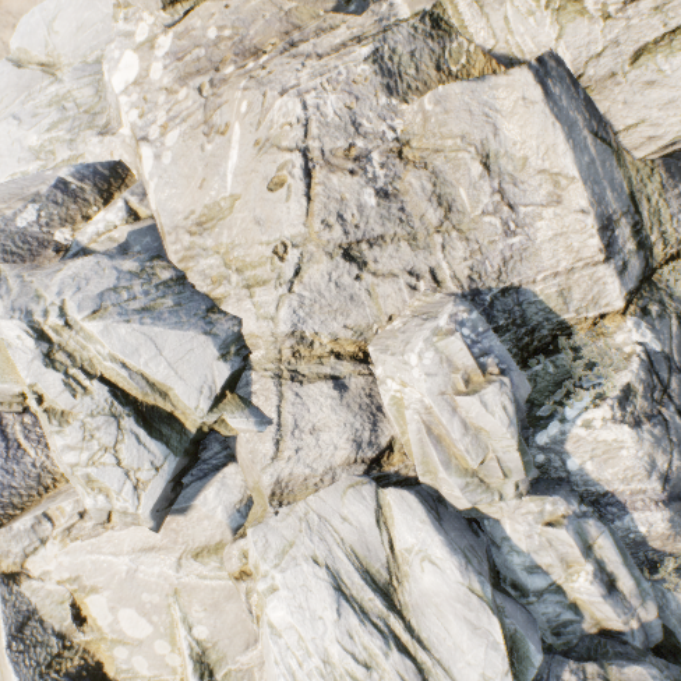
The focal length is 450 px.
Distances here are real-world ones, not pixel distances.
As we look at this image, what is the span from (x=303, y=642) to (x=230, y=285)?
739 cm

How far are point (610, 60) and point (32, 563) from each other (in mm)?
16090

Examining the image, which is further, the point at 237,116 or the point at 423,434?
the point at 237,116

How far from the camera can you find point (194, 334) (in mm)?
9004

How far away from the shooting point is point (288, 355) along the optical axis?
31.5 ft

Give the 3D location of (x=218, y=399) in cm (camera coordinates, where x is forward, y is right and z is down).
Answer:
(915, -259, 127)

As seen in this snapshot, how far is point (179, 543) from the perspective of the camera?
924cm

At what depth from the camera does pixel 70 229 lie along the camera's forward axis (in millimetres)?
10773

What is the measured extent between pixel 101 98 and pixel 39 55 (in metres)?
5.16

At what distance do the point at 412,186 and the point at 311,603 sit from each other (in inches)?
346

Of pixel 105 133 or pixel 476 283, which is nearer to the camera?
pixel 476 283

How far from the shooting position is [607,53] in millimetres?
9779

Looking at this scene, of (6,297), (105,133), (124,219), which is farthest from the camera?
(105,133)

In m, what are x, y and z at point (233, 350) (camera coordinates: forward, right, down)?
(9.35, -2.29, 0.24)

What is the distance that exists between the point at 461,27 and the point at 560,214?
4599 mm

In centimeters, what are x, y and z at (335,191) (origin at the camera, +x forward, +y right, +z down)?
(977, -15, -312)

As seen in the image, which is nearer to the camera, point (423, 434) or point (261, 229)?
point (423, 434)

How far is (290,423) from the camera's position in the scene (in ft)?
30.3

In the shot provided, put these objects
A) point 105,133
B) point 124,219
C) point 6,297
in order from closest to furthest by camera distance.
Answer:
point 6,297 → point 124,219 → point 105,133

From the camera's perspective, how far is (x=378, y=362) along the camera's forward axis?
9171 mm

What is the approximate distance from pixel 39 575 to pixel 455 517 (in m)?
9.18

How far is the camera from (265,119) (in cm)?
1001

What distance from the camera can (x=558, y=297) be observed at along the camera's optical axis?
9927 millimetres
